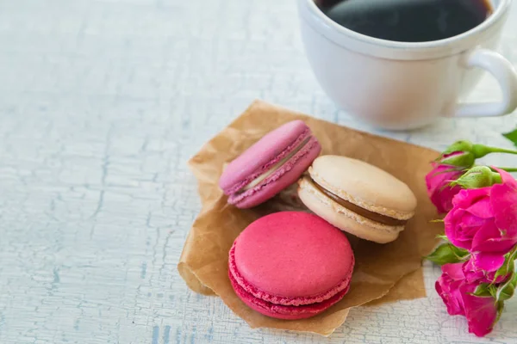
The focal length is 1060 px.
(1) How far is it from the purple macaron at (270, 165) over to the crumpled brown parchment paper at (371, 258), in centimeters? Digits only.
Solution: 5.2
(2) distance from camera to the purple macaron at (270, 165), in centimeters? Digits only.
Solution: 40.1
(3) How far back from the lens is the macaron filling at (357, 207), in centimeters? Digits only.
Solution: 38.6
